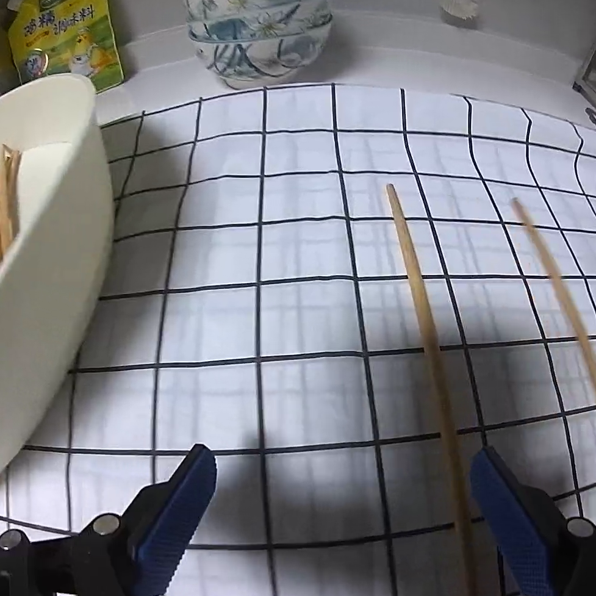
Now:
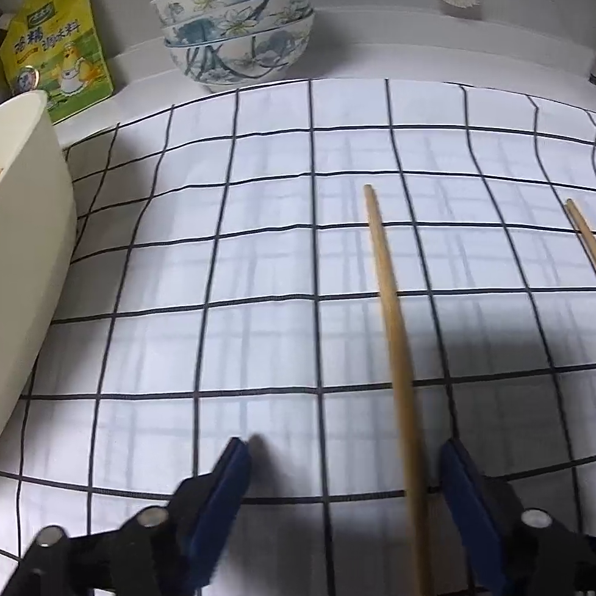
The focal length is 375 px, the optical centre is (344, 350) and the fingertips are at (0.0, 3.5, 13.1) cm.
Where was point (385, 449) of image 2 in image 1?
[422, 400]
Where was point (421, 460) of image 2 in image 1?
[450, 409]
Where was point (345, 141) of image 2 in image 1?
[365, 143]
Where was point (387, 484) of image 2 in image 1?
[425, 428]
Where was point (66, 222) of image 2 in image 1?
[111, 203]
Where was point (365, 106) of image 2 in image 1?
[382, 112]
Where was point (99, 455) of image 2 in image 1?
[163, 419]
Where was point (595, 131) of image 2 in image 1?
[578, 142]
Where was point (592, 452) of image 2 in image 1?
[577, 406]
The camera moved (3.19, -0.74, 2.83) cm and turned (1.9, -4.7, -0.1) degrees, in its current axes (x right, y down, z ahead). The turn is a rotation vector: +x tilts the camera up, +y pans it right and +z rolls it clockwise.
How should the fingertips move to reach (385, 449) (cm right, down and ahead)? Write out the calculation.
In image 1: (422, 400)
Lens distortion: small
Corrected for the turn = (422, 400) rotated by (-1.9, 4.7, 0.1) degrees = (455, 414)
Disparity in x = 455 - 385 = 70 px
Pixels from centre = 455 - 344 = 111 px
Depth = (focal length * move right - pixels from centre * move ahead) / disparity = (375 * 3.19 - 111 * 2.83) / 70 = (1196.25 - 314.13) / 70 = 882.12 / 70 = 12.6 cm
Right of the camera = (x - centre x) * depth / focal length = (385 - 344) * 12.6 / 375 = 1.4 cm
Down from the camera = (y - centre y) * depth / focal length = (449 - 350) * 12.6 / 375 = 3.3 cm
From the fingertips = (right, down, depth) - fingertips = (1.4, 3.3, 12.6) - (0.0, 3.5, 13.1) = (1.4, -0.2, -0.5) cm
If I closed now, would that point be between the fingertips? yes
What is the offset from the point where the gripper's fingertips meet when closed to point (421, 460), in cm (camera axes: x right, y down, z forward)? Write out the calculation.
In image 1: (450, 409)
Lens distortion: small
Corrected for the turn = (450, 409) rotated by (-1.9, 4.7, 0.1) degrees = (485, 424)
Disparity in x = 485 - 421 = 64 px
Pixels from centre = 485 - 344 = 141 px
Depth = (focal length * move right - pixels from centre * move ahead) / disparity = (375 * 3.19 - 141 * 2.83) / 64 = (1196.25 - 399.03) / 64 = 797.22 / 64 = 12.5 cm
Right of the camera: about 2.7 cm
Down from the camera: about 3.8 cm
From the fingertips = (right, down, depth) - fingertips = (2.7, 3.8, 12.5) - (0.0, 3.5, 13.1) = (2.7, 0.3, -0.6) cm
If I closed now, would that point be between the fingertips? maybe
